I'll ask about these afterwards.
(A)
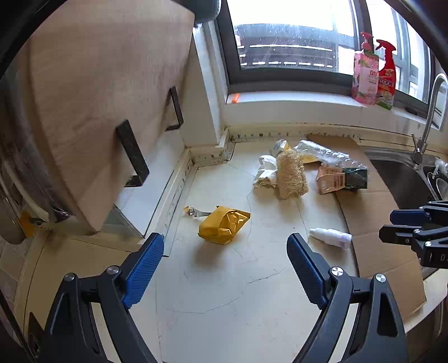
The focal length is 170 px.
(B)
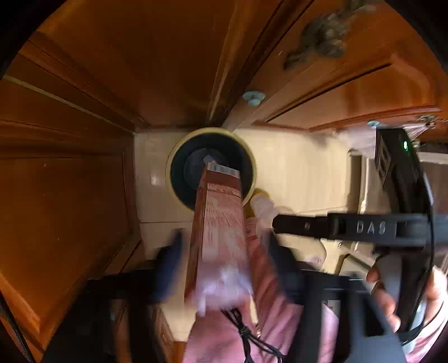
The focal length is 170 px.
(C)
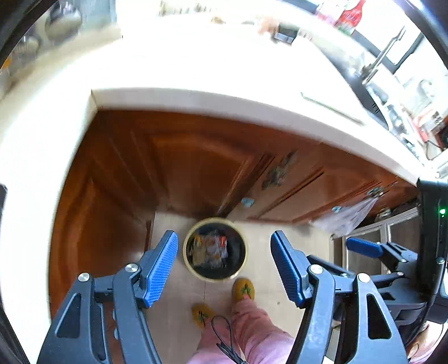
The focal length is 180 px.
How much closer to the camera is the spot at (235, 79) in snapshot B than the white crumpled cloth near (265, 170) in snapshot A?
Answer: 13.2 centimetres
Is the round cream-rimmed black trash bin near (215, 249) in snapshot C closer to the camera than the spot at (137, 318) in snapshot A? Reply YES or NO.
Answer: NO
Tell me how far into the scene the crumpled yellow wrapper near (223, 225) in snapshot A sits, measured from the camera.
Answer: 26.1 centimetres
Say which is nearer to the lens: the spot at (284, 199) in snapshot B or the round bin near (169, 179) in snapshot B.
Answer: The round bin near (169, 179) in snapshot B
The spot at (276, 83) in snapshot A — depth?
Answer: 46.6 centimetres
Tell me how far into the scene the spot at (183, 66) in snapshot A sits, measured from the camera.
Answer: 25.6 centimetres
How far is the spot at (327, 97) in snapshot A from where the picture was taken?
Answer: 41.3 centimetres
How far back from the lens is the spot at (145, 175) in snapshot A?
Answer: 19.1 centimetres
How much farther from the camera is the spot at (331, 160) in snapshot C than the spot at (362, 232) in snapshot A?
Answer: 8.6 centimetres
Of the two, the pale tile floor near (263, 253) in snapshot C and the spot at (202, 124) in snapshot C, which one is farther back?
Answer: The pale tile floor near (263, 253) in snapshot C
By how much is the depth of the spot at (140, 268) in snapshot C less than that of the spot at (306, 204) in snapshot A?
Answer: 22.4 centimetres
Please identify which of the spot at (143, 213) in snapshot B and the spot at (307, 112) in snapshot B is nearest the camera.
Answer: The spot at (307, 112) in snapshot B
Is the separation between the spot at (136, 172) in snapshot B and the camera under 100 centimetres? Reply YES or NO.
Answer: YES
